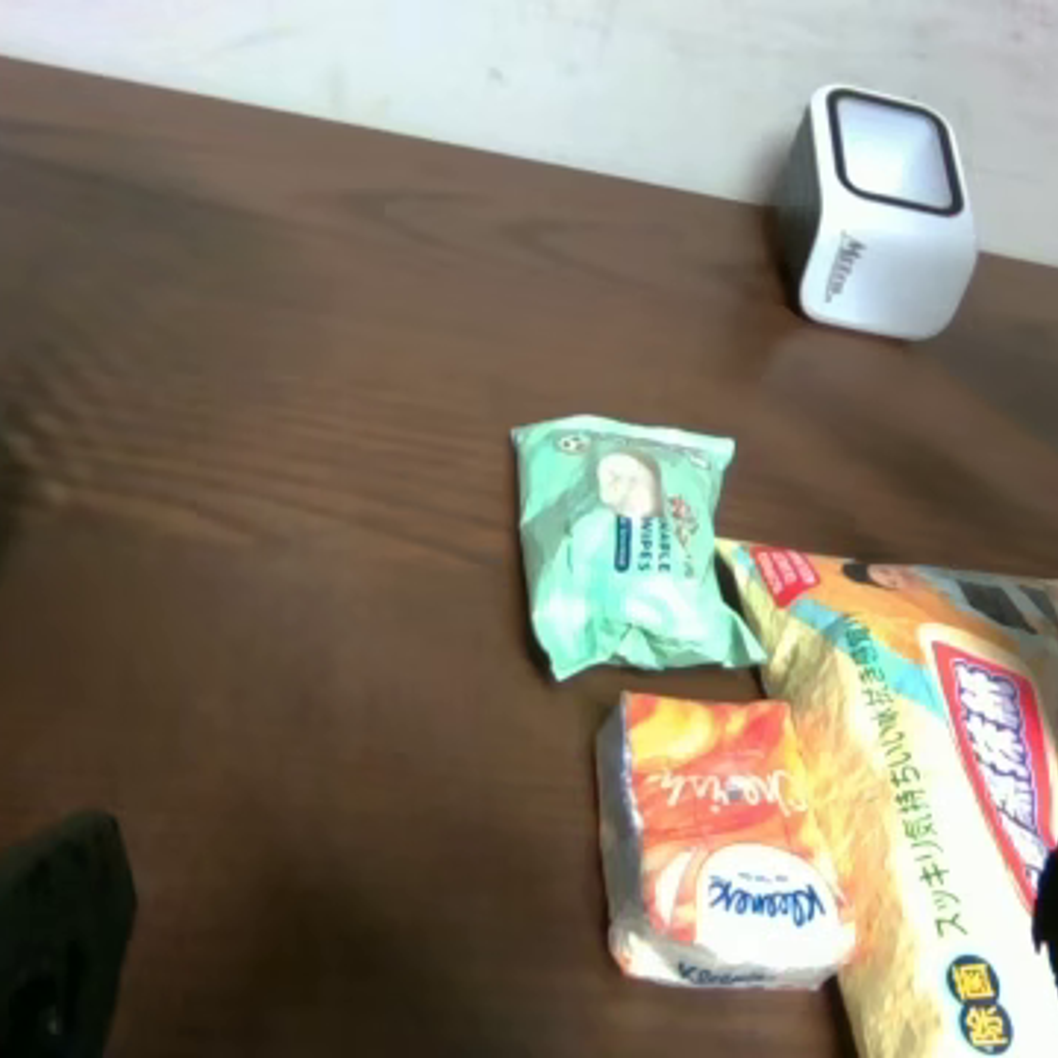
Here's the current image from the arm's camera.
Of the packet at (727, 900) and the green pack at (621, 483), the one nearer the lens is the packet.
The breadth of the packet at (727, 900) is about 6 cm.
